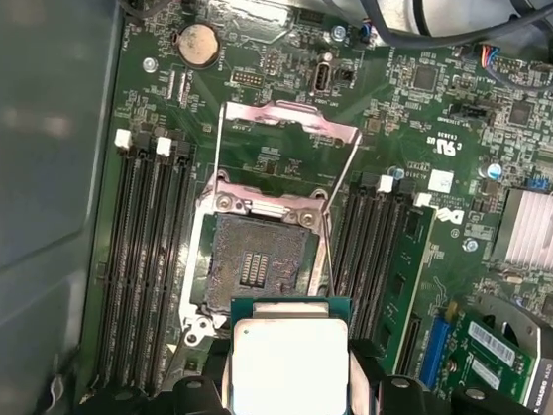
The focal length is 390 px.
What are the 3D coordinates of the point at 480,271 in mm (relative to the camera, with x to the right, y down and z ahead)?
(121, 38, 235)

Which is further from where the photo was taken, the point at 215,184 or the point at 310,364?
the point at 215,184

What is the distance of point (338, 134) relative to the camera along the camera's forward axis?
171 millimetres

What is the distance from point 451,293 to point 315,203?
10.4 cm

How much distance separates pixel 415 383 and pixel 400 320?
9.9cm

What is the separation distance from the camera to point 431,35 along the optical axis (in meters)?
0.225

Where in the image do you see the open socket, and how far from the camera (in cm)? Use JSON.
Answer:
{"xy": [258, 262], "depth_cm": 22.1}

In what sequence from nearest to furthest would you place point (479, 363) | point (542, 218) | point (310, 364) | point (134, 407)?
point (134, 407) < point (310, 364) < point (479, 363) < point (542, 218)

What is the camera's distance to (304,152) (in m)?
0.218

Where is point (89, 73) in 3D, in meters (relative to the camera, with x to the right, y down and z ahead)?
(-0.087, -0.062, 0.179)

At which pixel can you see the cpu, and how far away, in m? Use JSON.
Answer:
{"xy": [290, 372], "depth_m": 0.144}

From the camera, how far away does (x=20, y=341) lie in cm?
16.3

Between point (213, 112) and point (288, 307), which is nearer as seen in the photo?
point (288, 307)

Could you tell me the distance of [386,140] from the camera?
0.220 metres

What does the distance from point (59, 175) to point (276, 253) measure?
0.379ft

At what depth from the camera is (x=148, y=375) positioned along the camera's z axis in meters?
0.228

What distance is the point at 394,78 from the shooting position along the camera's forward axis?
215 mm

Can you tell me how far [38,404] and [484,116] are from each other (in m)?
0.278

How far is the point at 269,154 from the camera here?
0.710 ft
